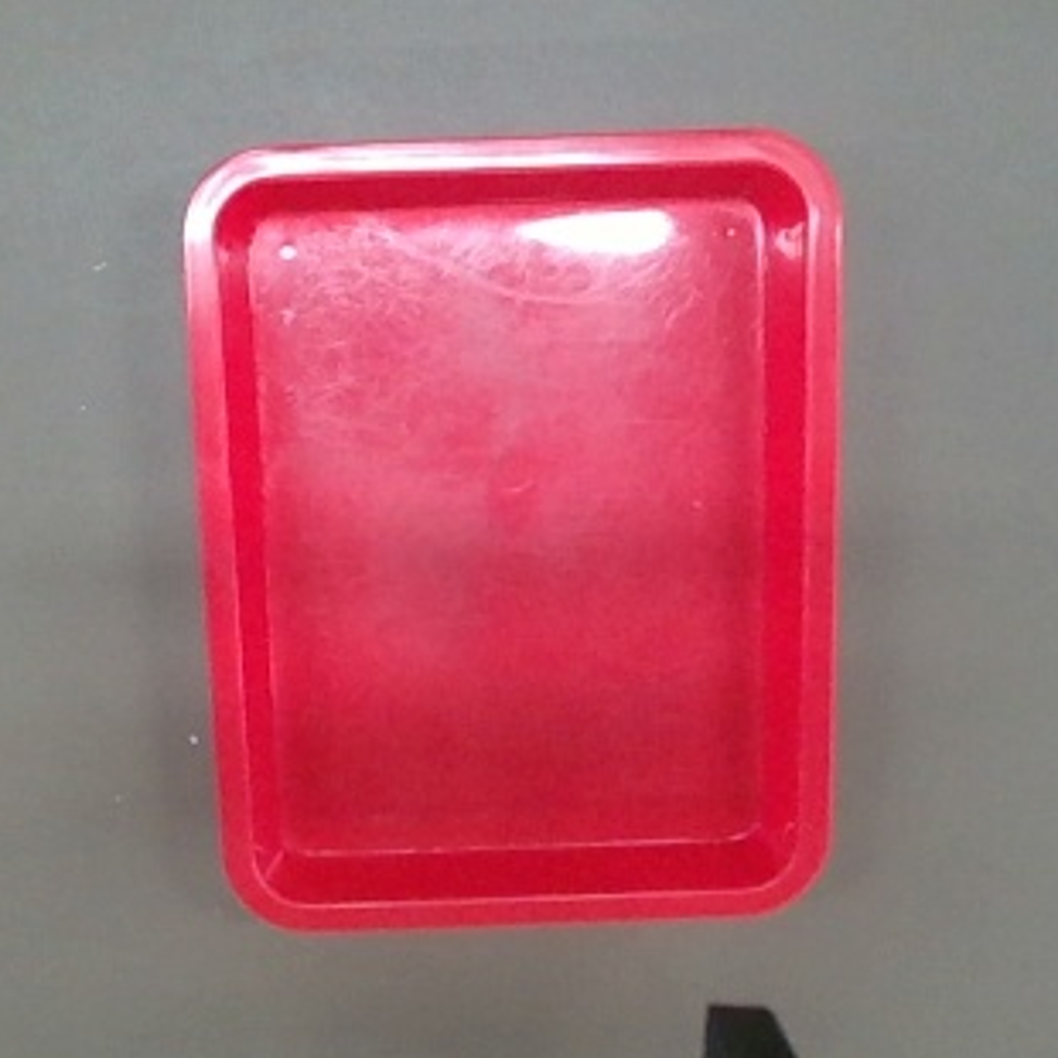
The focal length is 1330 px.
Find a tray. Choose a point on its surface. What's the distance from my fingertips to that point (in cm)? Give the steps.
Where the fingertips would meet: pixel (327, 1032), depth: about 16.4 cm
Tray: pixel (517, 383), depth: about 56.7 cm
Forward = object depth - fingertip depth = 56.7 - 16.4 = 40.3 cm
Right of the fingertips: about 5.5 cm
Down from the fingertips: about -13.1 cm
Total distance = sqrt(forward^2 + right^2 + down^2) = sqrt(40.3^2 + 5.5^2 + (-13.1)^2) = 42.7 cm
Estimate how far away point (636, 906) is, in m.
0.579
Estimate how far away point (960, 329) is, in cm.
56.4
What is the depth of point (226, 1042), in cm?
62.3
